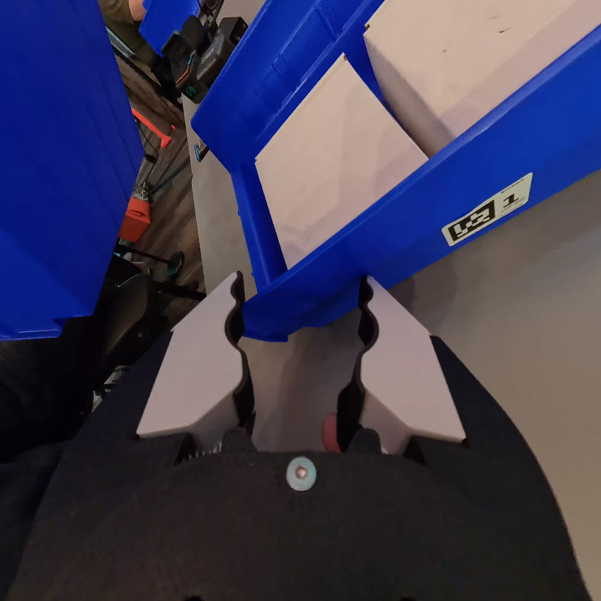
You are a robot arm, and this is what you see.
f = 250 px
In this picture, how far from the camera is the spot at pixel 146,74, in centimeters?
Approximately 137.8 centimeters
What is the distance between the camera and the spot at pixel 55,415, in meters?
Approximately 0.330 meters
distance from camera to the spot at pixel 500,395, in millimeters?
Approximately 135 millimeters
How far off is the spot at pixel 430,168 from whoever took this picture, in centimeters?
Approximately 8.7 centimeters
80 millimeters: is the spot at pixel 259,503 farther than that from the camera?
No
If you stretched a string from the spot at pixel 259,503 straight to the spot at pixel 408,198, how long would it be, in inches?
Approximately 4.1 inches
